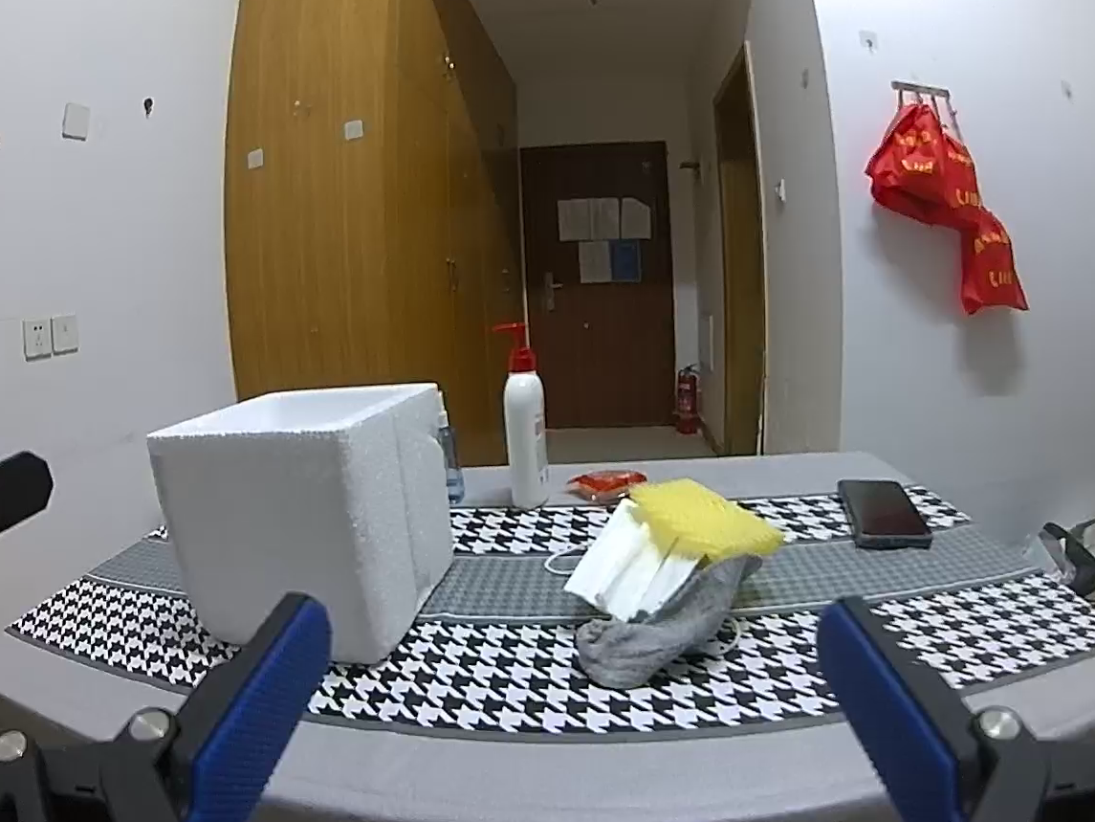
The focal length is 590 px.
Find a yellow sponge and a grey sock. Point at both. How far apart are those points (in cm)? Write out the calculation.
Yellow sponge: at (699, 515), depth ≈ 43.5 cm
Grey sock: at (656, 632), depth ≈ 34.8 cm
Offset in the image plane ≈ 7.5 cm
Depth offset = 43.5 - 34.8 = 8.7 cm
Straight-line distance = √(offset in the image plane² + depth offset²) = √(7.5² + 8.7²) = 11.5 cm
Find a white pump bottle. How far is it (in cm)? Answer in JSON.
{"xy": [524, 438], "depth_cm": 62.6}
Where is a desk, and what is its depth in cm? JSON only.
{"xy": [571, 794], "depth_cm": 24.7}
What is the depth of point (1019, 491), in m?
1.492
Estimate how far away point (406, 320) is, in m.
1.806
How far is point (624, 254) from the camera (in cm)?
401.5
